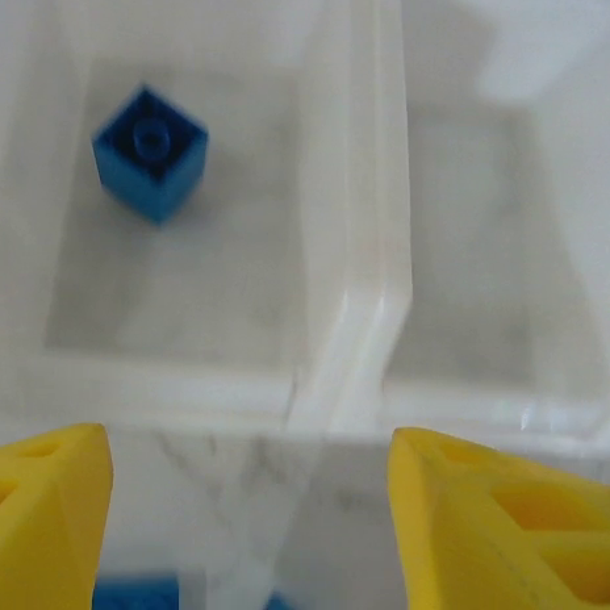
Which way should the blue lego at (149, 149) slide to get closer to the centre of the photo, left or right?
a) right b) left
a
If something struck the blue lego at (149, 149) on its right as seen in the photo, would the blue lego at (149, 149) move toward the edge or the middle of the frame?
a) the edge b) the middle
a
